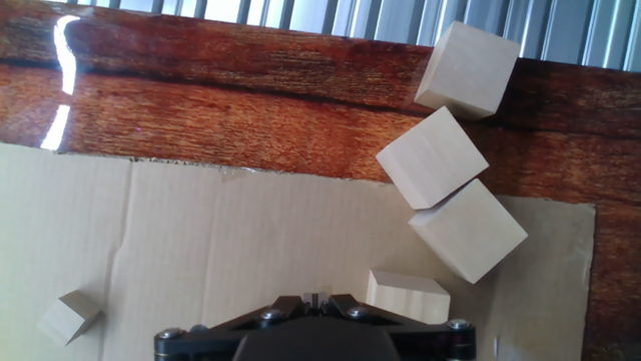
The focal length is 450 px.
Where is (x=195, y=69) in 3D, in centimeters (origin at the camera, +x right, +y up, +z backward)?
(-12.0, 10.0, -42.4)

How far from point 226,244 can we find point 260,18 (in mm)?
213

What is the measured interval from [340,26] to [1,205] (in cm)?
35.3

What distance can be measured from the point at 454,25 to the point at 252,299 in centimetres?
29.3

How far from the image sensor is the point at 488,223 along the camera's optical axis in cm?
36.0

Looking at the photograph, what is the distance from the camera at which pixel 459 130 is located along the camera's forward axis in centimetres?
36.4

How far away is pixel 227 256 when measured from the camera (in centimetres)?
41.8

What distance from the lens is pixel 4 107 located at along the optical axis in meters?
0.42

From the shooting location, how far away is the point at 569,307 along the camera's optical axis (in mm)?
421

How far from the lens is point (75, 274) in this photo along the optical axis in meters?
0.42

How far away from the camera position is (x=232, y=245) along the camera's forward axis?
1.371 ft

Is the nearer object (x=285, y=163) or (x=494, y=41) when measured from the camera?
(x=494, y=41)

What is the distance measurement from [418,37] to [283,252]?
23.7cm

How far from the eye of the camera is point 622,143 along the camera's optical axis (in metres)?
0.43

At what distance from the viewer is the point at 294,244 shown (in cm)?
41.8

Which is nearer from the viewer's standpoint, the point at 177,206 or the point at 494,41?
the point at 494,41

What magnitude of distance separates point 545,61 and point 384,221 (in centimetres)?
21.3

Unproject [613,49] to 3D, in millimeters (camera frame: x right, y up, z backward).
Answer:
(273, 119, -427)

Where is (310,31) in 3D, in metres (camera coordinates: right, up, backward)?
(-0.012, 0.136, -0.426)

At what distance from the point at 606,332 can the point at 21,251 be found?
1.796ft
